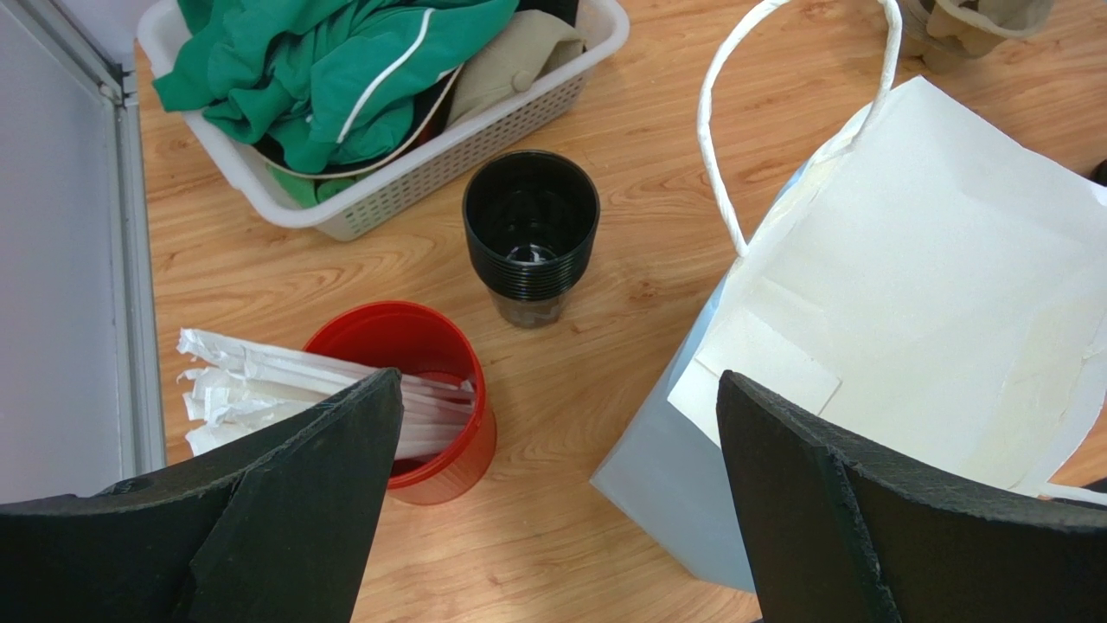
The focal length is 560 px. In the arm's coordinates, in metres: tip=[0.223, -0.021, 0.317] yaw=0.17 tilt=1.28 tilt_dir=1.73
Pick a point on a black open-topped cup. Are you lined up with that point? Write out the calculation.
Black open-topped cup: at (532, 200)
Spot straight below the gripper: (544, 499)
Offset right in the image ≈ -0.014 m
Offset up in the image ≈ 0.199 m
Image right, in the arm's axes = (cos(yaw), sin(yaw)) = (cos(0.17), sin(0.17)) = (0.986, 0.169)
Image up, in the arm's axes = (-sin(yaw), cos(yaw)) = (-0.169, 0.986)
Move = offset right * image right + offset up * image up = -0.014 * (0.986, 0.169) + 0.199 * (-0.169, 0.986) = (-0.047, 0.194) m
New position = tip + move = (0.223, -0.021) + (-0.047, 0.194) = (0.176, 0.173) m
Distance to move = sqrt((-0.047)^2 + 0.194^2) = 0.200 m
Lined up (within 0.02 m)? 0.200 >= 0.02, so no
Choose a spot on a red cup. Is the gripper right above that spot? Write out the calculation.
Red cup: at (390, 334)
Spot straight below the gripper: (544, 499)
Offset right in the image ≈ -0.102 m
Offset up in the image ≈ 0.089 m
Image right, in the arm's axes = (cos(yaw), sin(yaw)) = (cos(0.17), sin(0.17)) = (0.986, 0.169)
Image up, in the arm's axes = (-sin(yaw), cos(yaw)) = (-0.169, 0.986)
Move = offset right * image right + offset up * image up = -0.102 * (0.986, 0.169) + 0.089 * (-0.169, 0.986) = (-0.116, 0.071) m
New position = tip + move = (0.223, -0.021) + (-0.116, 0.071) = (0.107, 0.050) m
Distance to move = sqrt((-0.116)^2 + 0.071^2) = 0.136 m
Lined up (within 0.02 m)? 0.136 >= 0.02, so no
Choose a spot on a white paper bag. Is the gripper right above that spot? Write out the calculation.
White paper bag: at (912, 304)
Spot straight below the gripper: (544, 499)
Offset right in the image ≈ 0.231 m
Offset up in the image ≈ 0.110 m
Image right, in the arm's axes = (cos(yaw), sin(yaw)) = (cos(0.17), sin(0.17)) = (0.986, 0.169)
Image up, in the arm's axes = (-sin(yaw), cos(yaw)) = (-0.169, 0.986)
Move = offset right * image right + offset up * image up = 0.231 * (0.986, 0.169) + 0.110 * (-0.169, 0.986) = (0.209, 0.147) m
New position = tip + move = (0.223, -0.021) + (0.209, 0.147) = (0.432, 0.126) m
Distance to move = sqrt(0.209^2 + 0.147^2) = 0.256 m
Lined up (within 0.02 m)? 0.256 >= 0.02, so no
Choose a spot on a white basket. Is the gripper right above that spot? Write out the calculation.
White basket: at (370, 202)
Spot straight below the gripper: (544, 499)
Offset right in the image ≈ -0.145 m
Offset up in the image ≈ 0.218 m
Image right, in the arm's axes = (cos(yaw), sin(yaw)) = (cos(0.17), sin(0.17)) = (0.986, 0.169)
Image up, in the arm's axes = (-sin(yaw), cos(yaw)) = (-0.169, 0.986)
Move = offset right * image right + offset up * image up = -0.145 * (0.986, 0.169) + 0.218 * (-0.169, 0.986) = (-0.180, 0.190) m
New position = tip + move = (0.223, -0.021) + (-0.180, 0.190) = (0.043, 0.169) m
Distance to move = sqrt((-0.180)^2 + 0.190^2) = 0.262 m
Lined up (within 0.02 m)? 0.262 >= 0.02, so no
